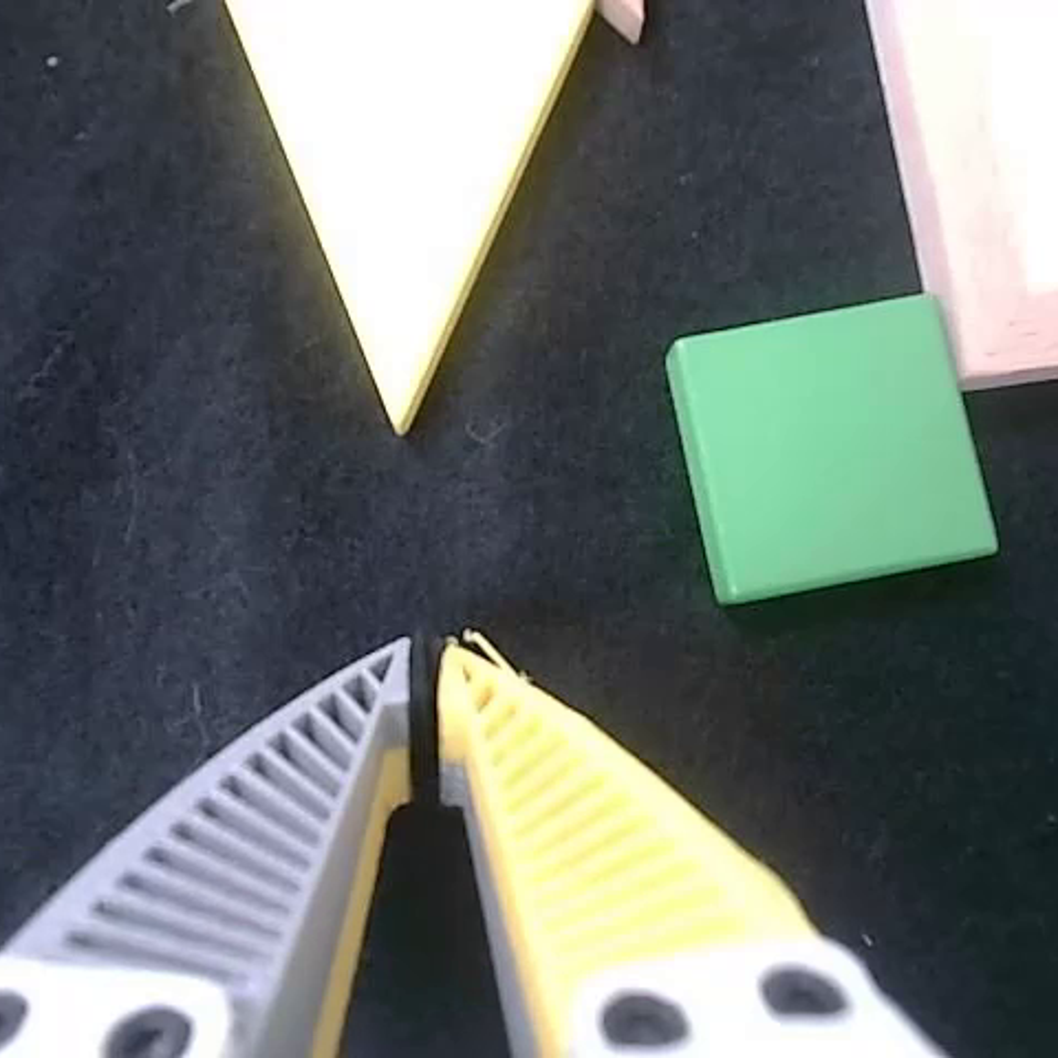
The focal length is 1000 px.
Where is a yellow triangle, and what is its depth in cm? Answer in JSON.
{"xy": [404, 166], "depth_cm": 13.7}
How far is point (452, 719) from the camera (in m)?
0.114
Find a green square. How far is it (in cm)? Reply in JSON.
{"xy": [827, 448], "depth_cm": 12.6}
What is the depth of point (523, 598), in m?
0.133
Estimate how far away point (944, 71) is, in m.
0.137
